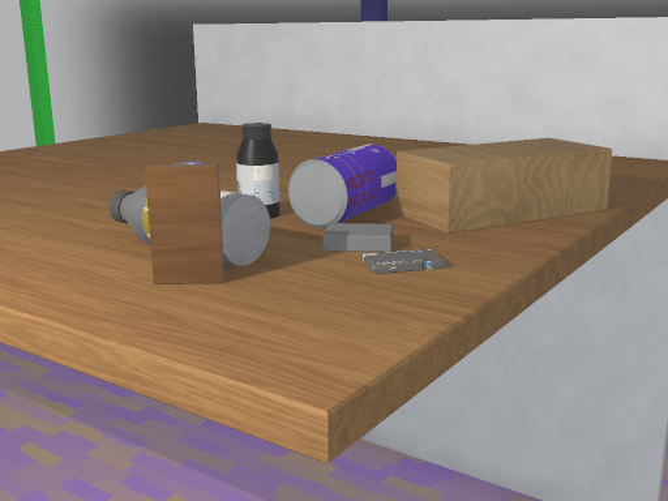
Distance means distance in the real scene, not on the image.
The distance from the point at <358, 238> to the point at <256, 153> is 16 cm.
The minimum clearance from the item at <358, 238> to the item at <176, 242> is 11 cm.
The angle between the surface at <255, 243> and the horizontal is 90°.
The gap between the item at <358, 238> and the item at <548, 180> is 5 cm.
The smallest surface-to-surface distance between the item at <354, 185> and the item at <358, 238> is 2 cm.
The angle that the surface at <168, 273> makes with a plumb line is 0°.
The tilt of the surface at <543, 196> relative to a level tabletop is 90°.
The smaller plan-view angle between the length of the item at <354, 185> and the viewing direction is 31°.
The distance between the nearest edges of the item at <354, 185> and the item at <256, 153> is 3 cm.
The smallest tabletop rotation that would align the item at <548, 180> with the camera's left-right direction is 27°.
